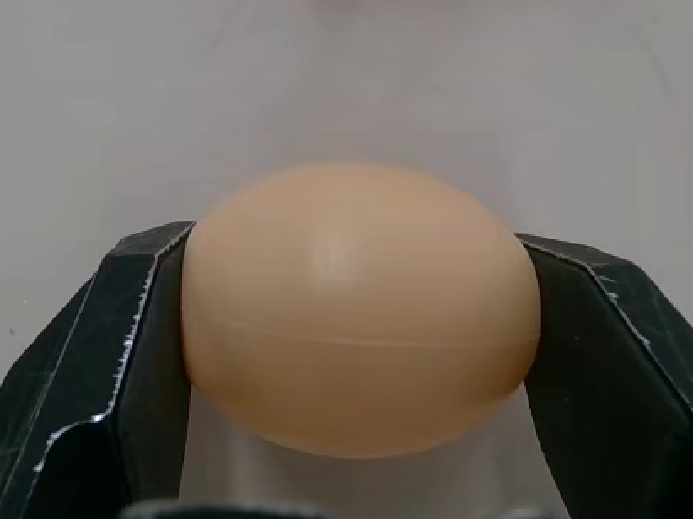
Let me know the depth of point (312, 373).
About 75 mm from the camera.
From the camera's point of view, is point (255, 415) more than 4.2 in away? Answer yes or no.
no
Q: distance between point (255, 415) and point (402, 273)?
Close to 24 mm.
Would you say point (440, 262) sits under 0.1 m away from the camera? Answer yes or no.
yes
